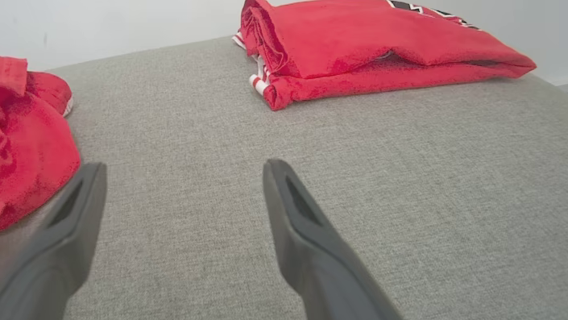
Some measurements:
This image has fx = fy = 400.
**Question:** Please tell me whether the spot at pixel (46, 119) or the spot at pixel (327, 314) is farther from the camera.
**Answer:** Probably the spot at pixel (46, 119).

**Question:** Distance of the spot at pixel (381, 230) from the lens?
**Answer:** Looks like 21.6 cm.

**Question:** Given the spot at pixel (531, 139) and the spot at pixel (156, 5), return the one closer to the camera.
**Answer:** Pretty sure it's the spot at pixel (531, 139).

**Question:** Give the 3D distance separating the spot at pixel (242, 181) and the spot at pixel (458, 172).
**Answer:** Looks like 12.5 cm.

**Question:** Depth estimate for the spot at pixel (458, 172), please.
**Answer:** Somewhere near 25.3 cm.

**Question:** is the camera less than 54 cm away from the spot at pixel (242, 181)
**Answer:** yes

